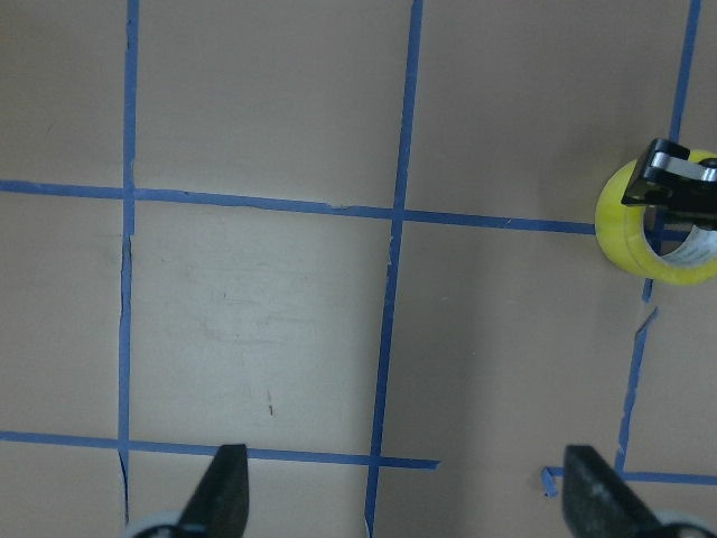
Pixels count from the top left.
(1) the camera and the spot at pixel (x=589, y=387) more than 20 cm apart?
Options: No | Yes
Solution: Yes
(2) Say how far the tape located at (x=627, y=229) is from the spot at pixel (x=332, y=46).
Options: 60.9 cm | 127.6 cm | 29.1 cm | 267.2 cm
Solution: 29.1 cm
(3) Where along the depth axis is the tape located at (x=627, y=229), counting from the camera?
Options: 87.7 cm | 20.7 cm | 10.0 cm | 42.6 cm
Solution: 42.6 cm
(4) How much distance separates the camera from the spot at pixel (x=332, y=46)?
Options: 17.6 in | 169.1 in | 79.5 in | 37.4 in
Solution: 17.6 in
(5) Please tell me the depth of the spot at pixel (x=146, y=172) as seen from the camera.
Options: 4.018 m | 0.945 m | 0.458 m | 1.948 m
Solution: 0.458 m
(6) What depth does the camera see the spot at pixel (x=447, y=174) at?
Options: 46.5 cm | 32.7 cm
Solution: 46.5 cm
